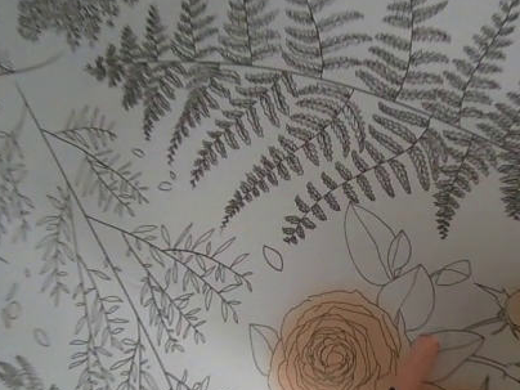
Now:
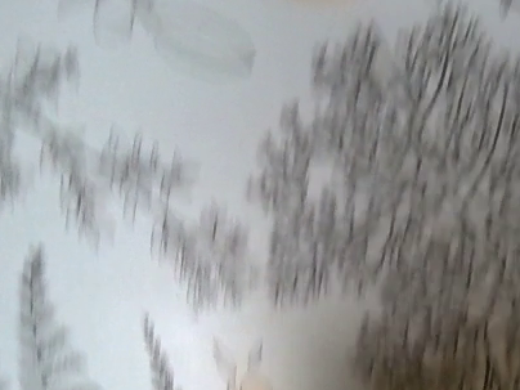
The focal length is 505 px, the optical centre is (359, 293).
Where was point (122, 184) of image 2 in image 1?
out of view
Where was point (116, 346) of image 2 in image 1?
out of view
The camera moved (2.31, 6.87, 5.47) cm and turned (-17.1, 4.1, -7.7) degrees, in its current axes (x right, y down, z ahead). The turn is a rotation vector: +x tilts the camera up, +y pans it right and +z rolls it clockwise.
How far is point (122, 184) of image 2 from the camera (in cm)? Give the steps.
In image 1: out of view, so can't triangulate
Depth by eye ≈ 9.9 cm
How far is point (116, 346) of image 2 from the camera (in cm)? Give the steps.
In image 1: out of view, so can't triangulate
Depth by eye ≈ 10.6 cm
